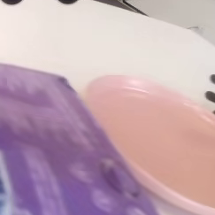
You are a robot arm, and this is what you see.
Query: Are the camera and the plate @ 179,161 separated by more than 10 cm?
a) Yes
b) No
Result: a)
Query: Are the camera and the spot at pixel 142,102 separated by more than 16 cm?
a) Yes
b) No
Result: a)
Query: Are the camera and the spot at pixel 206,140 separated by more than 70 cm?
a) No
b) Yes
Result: a)
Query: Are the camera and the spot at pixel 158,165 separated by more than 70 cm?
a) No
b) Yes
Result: a)
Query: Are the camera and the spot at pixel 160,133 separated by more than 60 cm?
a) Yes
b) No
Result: b)
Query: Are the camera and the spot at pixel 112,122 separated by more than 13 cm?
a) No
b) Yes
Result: b)
